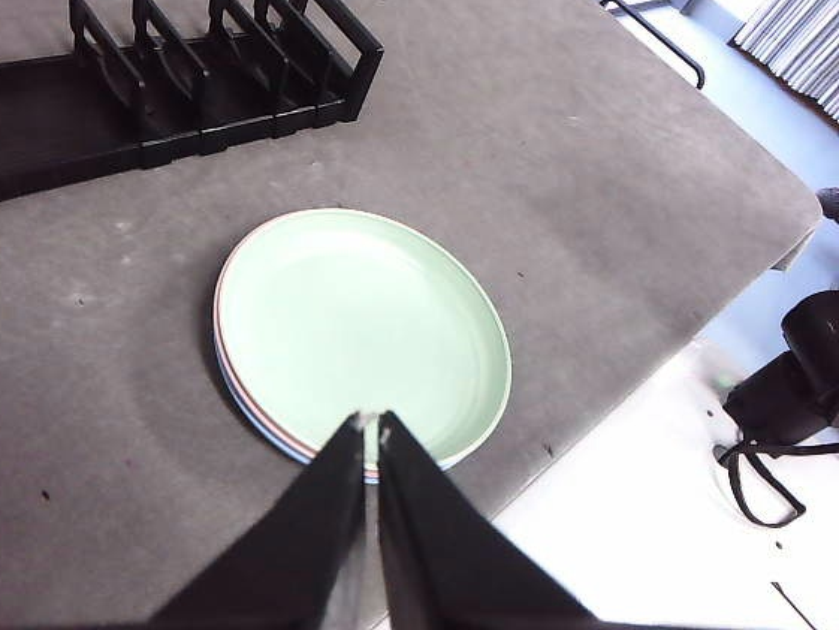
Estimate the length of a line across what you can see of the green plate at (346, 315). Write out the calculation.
True size ≈ 20.8 cm
Edge pixels: (214, 315), (508, 352)
Size in the image = sqrt((508 - 214)^2 + (352 - 315)^2) = 296 px
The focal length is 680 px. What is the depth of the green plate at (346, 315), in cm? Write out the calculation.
Depth = focal length * true size / size in the image = 680 * 20.8 / 296 = 47.8 cm
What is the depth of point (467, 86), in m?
0.742
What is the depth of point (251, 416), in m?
0.405
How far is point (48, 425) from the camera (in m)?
0.377
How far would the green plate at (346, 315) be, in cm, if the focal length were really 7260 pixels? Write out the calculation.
Depth = focal length * true size / size in the image = 7260 * 20.8 / 296 = 510.2 cm
